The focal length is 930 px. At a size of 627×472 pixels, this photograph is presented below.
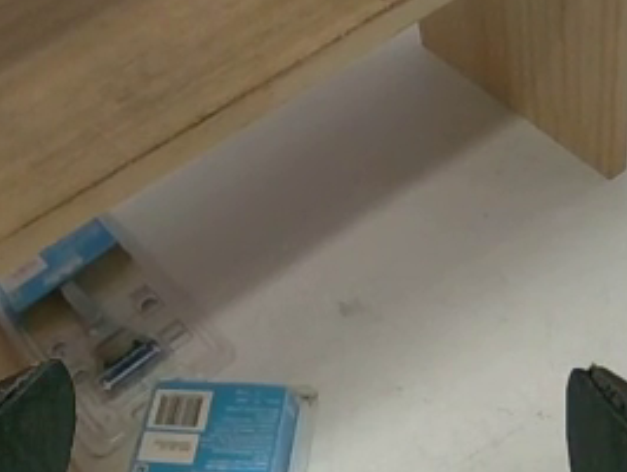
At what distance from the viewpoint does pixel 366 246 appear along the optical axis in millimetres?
600

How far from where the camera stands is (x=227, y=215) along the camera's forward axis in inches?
25.33

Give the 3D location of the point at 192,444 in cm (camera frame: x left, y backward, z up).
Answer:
(6.6, -50.7, -11.4)

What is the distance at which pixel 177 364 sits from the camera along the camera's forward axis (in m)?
0.57

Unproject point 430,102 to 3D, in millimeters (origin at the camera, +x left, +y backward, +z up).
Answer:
(-85, -673, 96)

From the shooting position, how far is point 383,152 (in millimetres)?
651

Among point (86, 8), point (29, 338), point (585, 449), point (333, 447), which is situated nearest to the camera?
point (585, 449)

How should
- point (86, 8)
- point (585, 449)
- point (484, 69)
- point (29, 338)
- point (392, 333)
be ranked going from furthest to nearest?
point (484, 69) → point (29, 338) → point (392, 333) → point (86, 8) → point (585, 449)

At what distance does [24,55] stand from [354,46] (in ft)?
0.51

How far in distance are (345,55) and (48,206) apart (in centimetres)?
13.9

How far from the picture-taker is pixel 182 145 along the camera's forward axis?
381mm

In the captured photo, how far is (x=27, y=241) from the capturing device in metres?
0.36

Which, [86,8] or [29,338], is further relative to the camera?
[29,338]

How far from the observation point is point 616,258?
0.55 m

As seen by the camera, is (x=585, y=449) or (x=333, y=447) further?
(x=333, y=447)

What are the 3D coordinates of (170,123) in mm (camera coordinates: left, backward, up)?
(58, -382, 45)

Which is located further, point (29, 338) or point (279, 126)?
point (279, 126)

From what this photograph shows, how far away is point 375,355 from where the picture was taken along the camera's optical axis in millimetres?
545

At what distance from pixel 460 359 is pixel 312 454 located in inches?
3.97

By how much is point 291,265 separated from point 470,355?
0.447ft

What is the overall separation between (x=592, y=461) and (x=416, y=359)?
40.9 cm

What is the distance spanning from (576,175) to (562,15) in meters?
0.11

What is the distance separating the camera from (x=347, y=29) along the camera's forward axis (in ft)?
1.31
